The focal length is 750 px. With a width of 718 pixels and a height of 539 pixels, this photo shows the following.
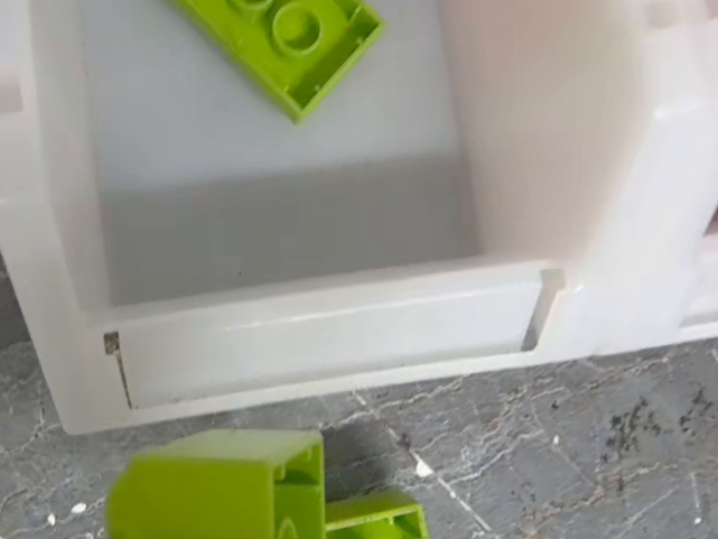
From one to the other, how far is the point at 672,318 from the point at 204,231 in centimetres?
10.9

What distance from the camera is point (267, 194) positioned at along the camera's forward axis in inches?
7.82

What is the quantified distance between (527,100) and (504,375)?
70 mm

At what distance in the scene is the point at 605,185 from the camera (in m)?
0.15

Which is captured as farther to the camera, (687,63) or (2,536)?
(2,536)

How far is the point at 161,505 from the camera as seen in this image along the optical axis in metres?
0.09

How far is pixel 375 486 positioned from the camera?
0.20 metres

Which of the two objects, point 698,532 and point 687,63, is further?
point 698,532

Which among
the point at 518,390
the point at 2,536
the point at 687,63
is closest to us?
the point at 687,63

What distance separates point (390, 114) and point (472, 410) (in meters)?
0.08

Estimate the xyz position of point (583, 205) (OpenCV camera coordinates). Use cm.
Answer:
(4.1, -1.2, 15.8)

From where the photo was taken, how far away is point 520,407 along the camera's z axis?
0.21 metres

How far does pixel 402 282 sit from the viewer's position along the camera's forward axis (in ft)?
0.53

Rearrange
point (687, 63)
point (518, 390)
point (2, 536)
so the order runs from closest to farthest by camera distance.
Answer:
1. point (687, 63)
2. point (2, 536)
3. point (518, 390)

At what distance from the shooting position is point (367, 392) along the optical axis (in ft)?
0.66

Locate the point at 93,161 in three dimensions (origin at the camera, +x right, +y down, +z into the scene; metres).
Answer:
(-0.070, -0.027, 0.187)

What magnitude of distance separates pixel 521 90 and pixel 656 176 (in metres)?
0.04

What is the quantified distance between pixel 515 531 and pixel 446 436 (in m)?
0.03

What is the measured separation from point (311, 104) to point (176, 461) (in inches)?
4.82

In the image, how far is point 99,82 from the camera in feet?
0.63

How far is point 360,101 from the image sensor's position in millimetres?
207

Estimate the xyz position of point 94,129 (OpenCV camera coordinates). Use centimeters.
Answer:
(-7.1, -3.5, 18.9)
